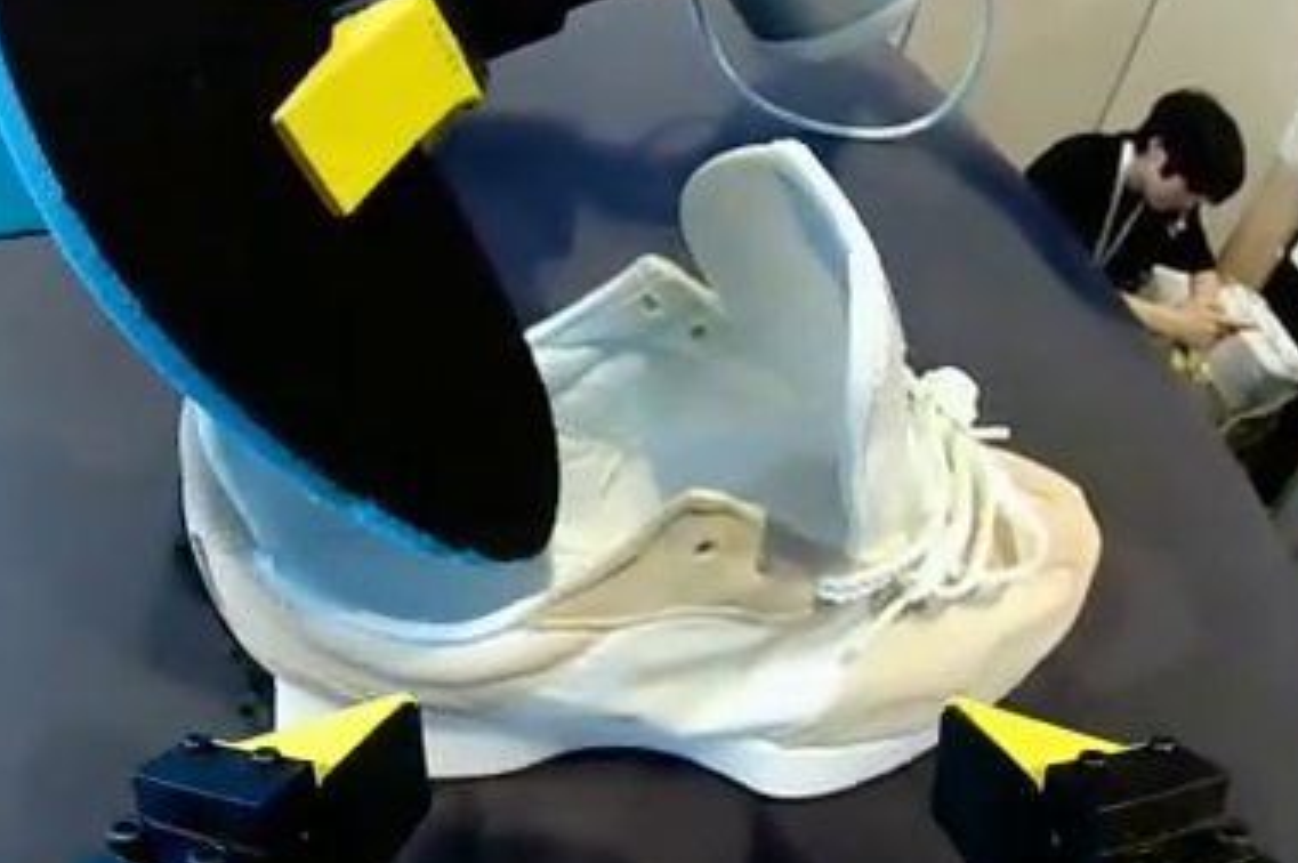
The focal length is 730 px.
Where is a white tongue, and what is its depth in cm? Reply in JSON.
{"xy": [779, 244], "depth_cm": 14.4}
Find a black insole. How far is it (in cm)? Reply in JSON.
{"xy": [138, 8], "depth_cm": 6.5}
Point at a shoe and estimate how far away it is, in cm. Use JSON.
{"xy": [796, 556], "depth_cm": 14.3}
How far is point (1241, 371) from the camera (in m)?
1.744
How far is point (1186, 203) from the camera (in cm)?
105.1
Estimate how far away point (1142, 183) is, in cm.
112.0
